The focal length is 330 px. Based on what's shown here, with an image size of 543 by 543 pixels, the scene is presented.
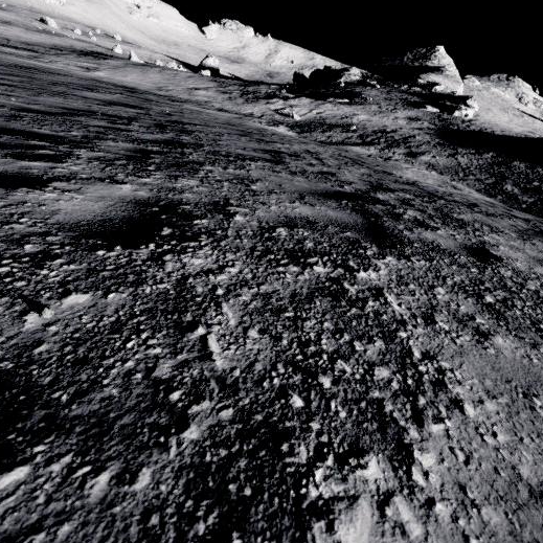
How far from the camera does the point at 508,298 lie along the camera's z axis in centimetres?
234

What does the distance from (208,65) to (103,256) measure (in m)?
84.6

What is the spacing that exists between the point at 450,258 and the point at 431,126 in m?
37.5

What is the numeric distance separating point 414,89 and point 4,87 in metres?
57.7

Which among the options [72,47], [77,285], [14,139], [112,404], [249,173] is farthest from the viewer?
[72,47]

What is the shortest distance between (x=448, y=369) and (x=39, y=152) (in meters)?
3.60

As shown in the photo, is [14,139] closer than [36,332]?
No

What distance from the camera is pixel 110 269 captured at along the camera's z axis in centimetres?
146

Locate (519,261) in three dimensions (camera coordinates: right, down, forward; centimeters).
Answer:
(260, -12, 351)

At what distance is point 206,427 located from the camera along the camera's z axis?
87 centimetres

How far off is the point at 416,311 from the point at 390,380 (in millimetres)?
709

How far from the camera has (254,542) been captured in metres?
0.67

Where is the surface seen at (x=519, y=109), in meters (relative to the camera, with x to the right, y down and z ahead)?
(44.69, -29.36, 58.27)

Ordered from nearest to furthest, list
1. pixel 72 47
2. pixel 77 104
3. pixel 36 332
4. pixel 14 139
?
pixel 36 332
pixel 14 139
pixel 77 104
pixel 72 47

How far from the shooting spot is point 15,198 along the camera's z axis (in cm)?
192

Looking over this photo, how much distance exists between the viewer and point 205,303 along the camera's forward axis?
1396mm

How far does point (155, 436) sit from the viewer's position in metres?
0.82

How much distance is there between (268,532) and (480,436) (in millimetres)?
749

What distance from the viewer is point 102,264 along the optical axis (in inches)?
58.5

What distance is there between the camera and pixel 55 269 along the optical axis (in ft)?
4.48

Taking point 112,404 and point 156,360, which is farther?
point 156,360

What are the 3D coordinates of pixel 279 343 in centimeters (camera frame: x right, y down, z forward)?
(3, 26, 127)

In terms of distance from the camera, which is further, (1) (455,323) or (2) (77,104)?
(2) (77,104)
